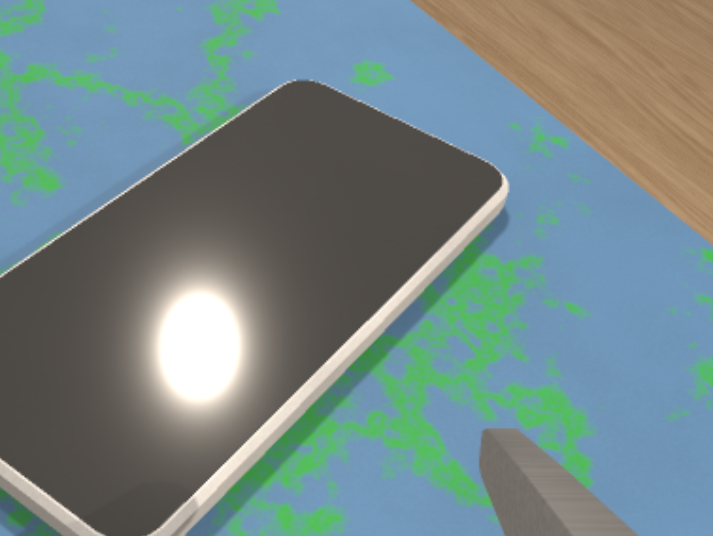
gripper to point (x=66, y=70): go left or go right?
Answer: My answer: left.
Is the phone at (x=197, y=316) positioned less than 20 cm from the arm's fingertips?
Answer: Yes
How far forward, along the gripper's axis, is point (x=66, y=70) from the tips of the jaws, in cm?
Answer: Approximately 17.2 cm.
